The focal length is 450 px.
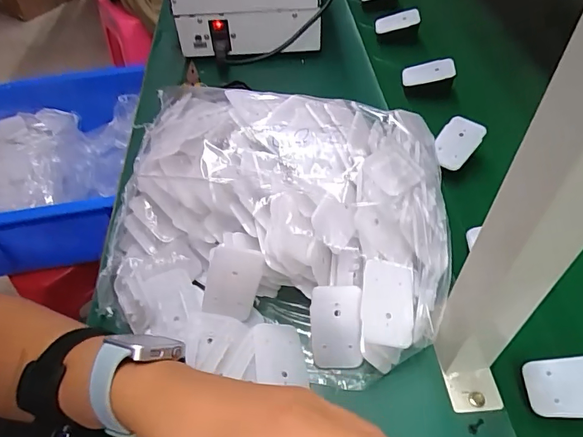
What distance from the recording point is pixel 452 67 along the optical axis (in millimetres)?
603

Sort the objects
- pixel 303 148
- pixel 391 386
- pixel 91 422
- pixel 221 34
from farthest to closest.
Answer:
pixel 221 34
pixel 303 148
pixel 391 386
pixel 91 422

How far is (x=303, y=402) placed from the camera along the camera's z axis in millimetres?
255

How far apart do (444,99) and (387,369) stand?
411mm

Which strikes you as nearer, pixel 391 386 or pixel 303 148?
pixel 391 386

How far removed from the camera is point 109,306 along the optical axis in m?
0.405

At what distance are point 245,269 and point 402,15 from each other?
52.7 cm

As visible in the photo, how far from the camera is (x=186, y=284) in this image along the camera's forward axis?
414mm

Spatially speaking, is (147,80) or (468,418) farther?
(147,80)

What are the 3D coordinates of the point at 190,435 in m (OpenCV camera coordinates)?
(-0.056, 0.119, 0.245)

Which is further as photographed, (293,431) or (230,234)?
(230,234)

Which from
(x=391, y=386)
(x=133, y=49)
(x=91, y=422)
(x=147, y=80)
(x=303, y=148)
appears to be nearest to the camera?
(x=91, y=422)

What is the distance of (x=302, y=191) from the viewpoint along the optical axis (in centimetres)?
37.7

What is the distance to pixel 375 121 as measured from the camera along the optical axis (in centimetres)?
44.4

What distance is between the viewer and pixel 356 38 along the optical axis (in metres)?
0.653

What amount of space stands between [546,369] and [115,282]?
37.5cm

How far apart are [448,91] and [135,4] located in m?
1.137

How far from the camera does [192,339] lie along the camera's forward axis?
382mm

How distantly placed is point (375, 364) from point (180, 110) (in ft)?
1.118

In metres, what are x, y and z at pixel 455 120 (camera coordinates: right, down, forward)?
(0.193, -0.116, 0.526)

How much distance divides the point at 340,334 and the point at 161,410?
166 mm

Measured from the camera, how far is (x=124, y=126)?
81.9 cm

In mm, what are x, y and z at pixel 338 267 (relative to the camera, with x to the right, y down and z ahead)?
(40, 42, 384)
